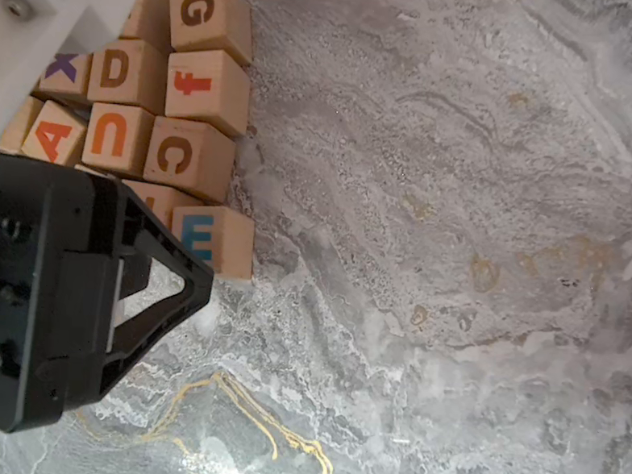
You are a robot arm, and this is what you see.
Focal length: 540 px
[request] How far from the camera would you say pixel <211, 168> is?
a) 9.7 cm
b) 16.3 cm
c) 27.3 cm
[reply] c
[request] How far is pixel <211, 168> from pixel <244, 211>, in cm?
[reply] 2.7 cm
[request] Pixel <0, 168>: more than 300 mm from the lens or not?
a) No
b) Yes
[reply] a
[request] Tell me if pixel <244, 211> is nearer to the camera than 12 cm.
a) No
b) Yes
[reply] a
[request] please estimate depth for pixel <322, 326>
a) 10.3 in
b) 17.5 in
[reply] a
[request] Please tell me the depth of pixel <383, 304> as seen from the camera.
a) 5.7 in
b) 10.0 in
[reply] b
